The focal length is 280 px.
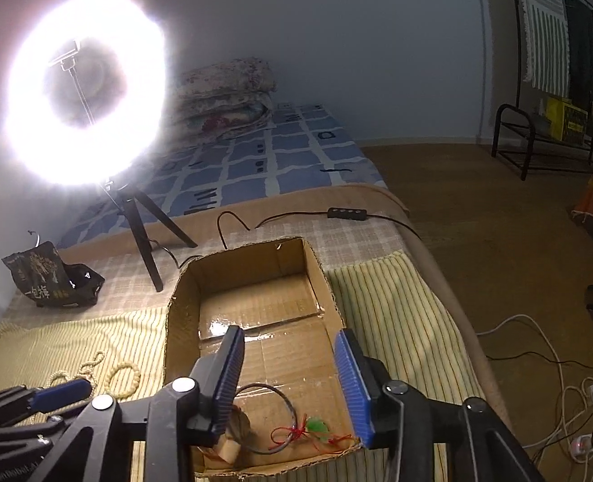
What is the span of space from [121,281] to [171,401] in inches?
18.69

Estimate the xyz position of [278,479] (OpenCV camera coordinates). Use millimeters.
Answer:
(-14, 217, 185)

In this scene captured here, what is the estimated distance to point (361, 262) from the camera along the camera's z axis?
388 millimetres

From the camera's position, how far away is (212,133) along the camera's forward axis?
1.049 metres

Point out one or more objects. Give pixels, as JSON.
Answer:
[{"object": "power strip", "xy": [591, 438]}, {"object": "thin metal bangle", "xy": [284, 402]}]

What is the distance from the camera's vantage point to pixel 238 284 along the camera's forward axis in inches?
14.84

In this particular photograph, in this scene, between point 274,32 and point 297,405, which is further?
point 274,32

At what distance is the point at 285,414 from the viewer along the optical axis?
23.3 centimetres

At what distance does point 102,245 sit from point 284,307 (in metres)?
0.509

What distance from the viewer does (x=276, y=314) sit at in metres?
0.334

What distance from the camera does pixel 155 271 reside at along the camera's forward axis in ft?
1.362

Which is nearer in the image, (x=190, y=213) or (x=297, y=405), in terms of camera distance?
(x=297, y=405)

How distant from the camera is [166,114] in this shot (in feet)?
3.159

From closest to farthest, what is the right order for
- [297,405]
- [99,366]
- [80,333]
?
[297,405], [99,366], [80,333]

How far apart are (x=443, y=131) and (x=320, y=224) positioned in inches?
65.09

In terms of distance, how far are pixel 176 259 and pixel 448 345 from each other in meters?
0.448

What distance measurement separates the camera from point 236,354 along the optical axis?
0.097 metres

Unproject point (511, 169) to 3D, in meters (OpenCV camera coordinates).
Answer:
(1.317, -0.466, 1.284)
